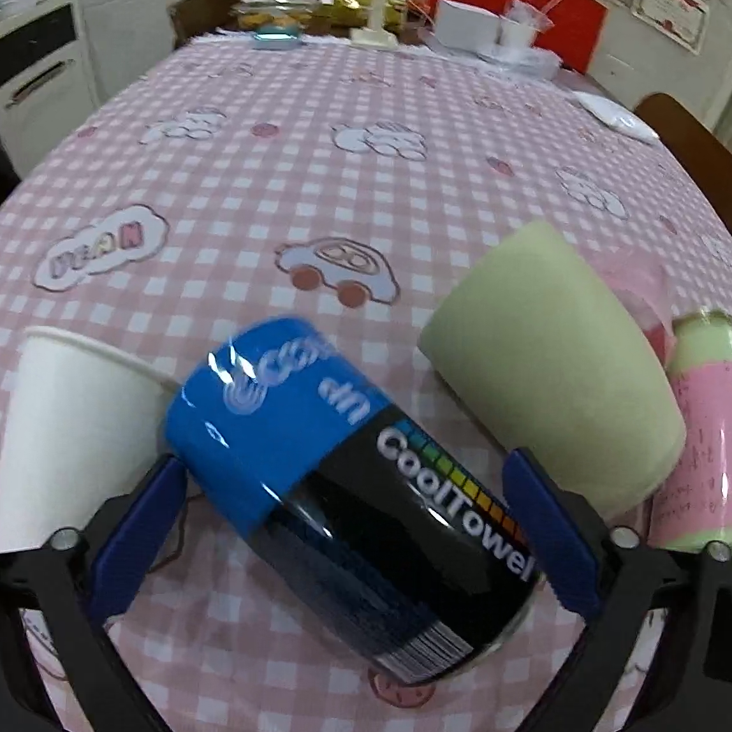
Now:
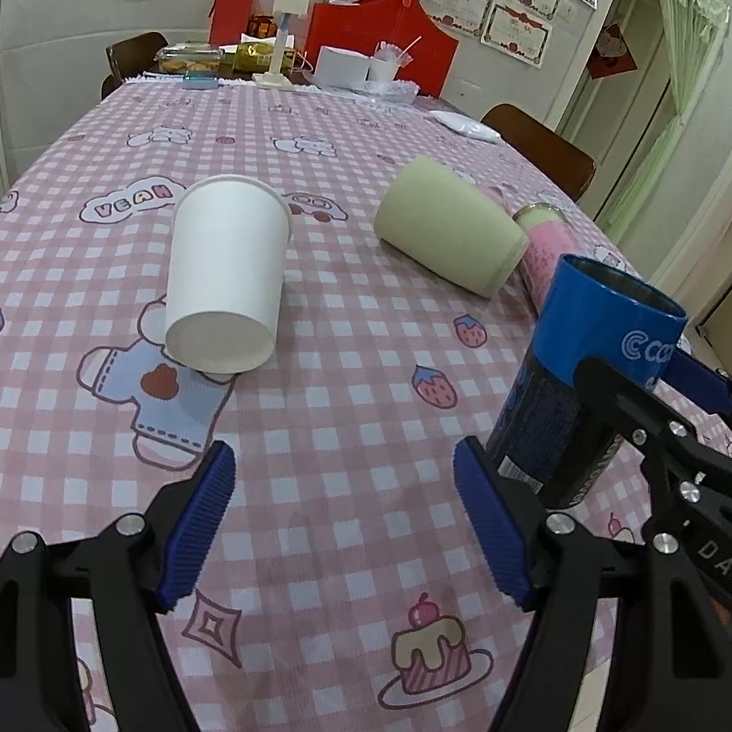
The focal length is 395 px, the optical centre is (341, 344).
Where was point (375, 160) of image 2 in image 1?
[482, 167]
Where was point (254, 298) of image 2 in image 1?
hidden
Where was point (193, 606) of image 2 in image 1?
out of view
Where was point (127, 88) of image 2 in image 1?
[185, 52]
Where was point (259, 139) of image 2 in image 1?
[315, 128]
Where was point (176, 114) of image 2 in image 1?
[221, 88]
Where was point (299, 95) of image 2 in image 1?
[403, 58]
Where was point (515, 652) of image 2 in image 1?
out of view
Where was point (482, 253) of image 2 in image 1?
[587, 471]
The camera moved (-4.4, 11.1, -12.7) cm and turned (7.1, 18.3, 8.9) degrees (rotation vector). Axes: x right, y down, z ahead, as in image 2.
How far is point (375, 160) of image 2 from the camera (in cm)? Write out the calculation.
In image 1: (482, 167)
Lens distortion: too large to triangulate
Depth ≈ 44.8 cm
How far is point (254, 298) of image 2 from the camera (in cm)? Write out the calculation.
In image 1: hidden, so can't triangulate
Depth ≈ 16.8 cm
